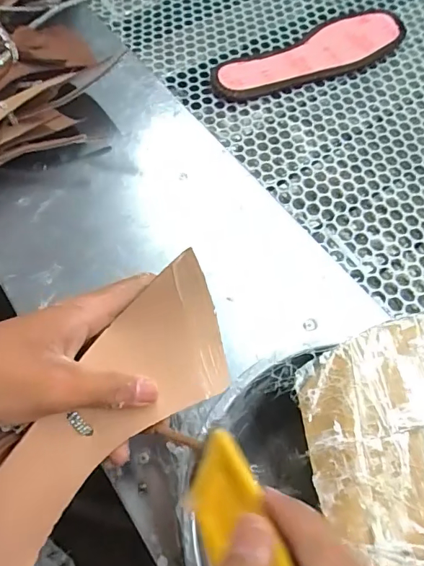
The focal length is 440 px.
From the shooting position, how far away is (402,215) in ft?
1.412

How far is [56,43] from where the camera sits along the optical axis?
19.24 inches

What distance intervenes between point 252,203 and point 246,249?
0.052 metres

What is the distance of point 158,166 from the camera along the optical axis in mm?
436

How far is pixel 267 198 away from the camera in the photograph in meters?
0.424

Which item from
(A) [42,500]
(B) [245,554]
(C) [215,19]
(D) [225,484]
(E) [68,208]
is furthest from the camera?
(C) [215,19]

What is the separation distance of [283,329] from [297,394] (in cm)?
8.7

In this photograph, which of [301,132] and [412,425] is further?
[301,132]

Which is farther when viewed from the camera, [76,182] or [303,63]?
[303,63]

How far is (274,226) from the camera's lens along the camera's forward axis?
406mm

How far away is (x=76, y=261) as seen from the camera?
0.390m

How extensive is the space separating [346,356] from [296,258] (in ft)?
0.422

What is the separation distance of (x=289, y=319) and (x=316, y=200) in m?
0.143

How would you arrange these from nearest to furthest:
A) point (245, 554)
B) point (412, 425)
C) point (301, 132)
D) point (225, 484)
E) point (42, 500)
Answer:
point (245, 554), point (225, 484), point (42, 500), point (412, 425), point (301, 132)

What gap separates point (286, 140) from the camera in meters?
0.475

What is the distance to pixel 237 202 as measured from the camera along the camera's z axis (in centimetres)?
41.4

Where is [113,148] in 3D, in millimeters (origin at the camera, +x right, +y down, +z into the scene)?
(-100, -136, 448)

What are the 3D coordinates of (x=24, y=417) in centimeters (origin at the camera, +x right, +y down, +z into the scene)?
(-9.4, 6.8, 22.2)

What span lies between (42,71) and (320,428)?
0.442 metres

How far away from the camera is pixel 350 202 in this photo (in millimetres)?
439

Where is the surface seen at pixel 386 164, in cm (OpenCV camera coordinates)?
(18.2, -12.4, 46.2)

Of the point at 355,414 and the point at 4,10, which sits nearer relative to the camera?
the point at 355,414

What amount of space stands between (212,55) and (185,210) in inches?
9.99
